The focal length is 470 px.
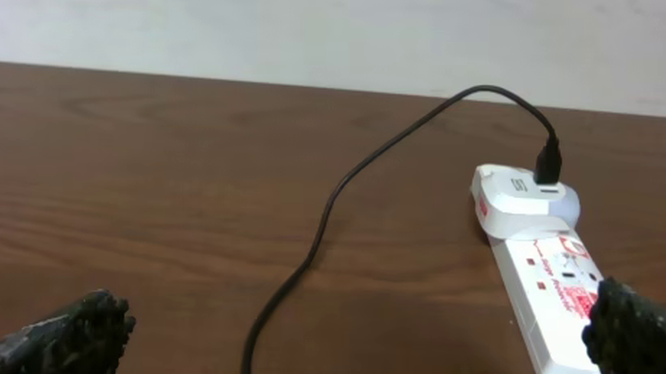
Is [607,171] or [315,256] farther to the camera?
[607,171]

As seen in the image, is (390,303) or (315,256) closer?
(390,303)

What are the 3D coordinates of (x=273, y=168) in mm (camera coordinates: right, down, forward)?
(-56, -18, 444)

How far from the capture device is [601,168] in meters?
0.48

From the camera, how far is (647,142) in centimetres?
54.0

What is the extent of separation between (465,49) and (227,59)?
0.30 m

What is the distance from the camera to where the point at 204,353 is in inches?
11.00

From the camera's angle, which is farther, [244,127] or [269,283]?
[244,127]

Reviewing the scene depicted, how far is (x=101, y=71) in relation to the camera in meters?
0.61

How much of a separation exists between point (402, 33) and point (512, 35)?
0.14 metres

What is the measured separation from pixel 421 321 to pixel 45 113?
1.493ft

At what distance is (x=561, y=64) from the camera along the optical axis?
0.57 m

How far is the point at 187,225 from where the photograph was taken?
0.37 meters

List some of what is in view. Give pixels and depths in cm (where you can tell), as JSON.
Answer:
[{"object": "cable", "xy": [322, 221]}, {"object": "socket", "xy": [552, 293], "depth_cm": 29.1}]

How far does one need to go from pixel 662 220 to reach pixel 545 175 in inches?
6.55

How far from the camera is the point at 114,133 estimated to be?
483mm

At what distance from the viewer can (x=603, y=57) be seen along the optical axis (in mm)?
568

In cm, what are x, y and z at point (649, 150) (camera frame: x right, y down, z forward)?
(36.3, -4.1, 52.3)
